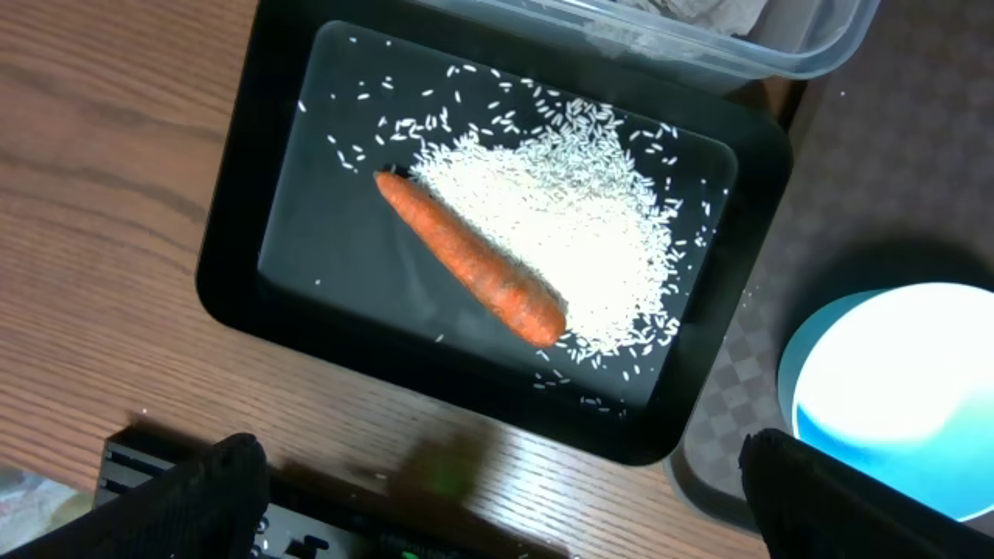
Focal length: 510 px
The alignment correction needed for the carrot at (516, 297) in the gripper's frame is 1 cm right and 5 cm down.
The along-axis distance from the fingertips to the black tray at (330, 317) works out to 19 cm.
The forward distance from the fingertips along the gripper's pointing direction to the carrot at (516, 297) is 16 cm.
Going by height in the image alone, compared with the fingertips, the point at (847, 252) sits higher.
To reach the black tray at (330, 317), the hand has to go left.
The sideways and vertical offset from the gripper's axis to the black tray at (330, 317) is 10 cm left and 8 cm down.
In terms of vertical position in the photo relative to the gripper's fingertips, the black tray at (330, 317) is further up.
